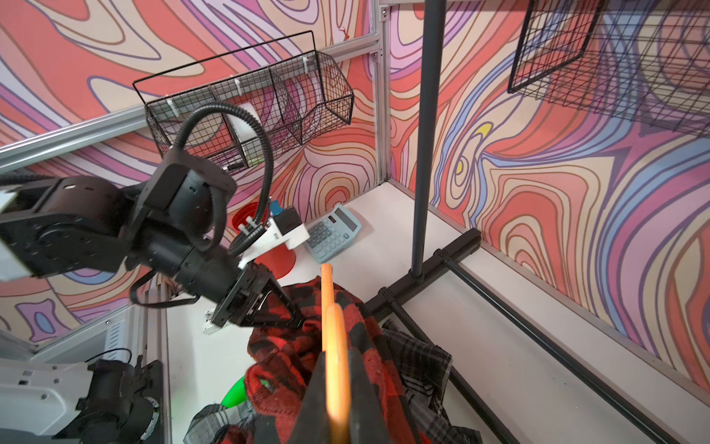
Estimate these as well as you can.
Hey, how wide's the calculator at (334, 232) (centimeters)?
Approximately 14.7 centimeters
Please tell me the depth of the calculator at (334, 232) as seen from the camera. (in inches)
Approximately 26.4 inches
